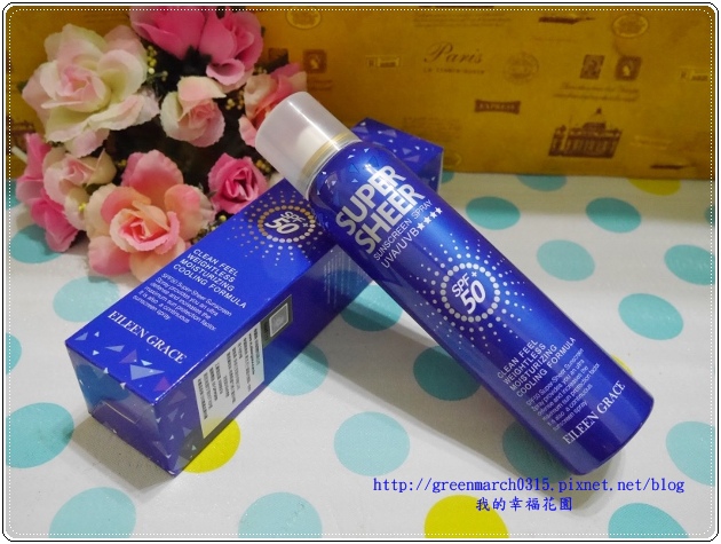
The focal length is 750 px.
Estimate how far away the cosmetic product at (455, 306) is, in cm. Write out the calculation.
Edges: (272, 108), (625, 446)
True span ≈ 20.3 cm
Span in the image = √((625 - 272)² + (446 - 108)²) = 489 px
Depth = focal length · true span / span in the image = 750 · 20.3 / 489 = 31.1 cm
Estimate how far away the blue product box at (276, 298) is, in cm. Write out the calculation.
Edges: (101, 425), (398, 130)
True span ≈ 19.8 cm
Span in the image = √((398 - 101)² + (425 - 130)²) = 419 px
Depth = focal length · true span / span in the image = 750 · 19.8 / 419 = 35.4 cm
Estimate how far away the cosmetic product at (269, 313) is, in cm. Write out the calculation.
Edges: (103, 424), (404, 132)
True span ≈ 19.8 cm
Span in the image = √((404 - 103)² + (424 - 132)²) = 419 px
Depth = focal length · true span / span in the image = 750 · 19.8 / 419 = 35.4 cm
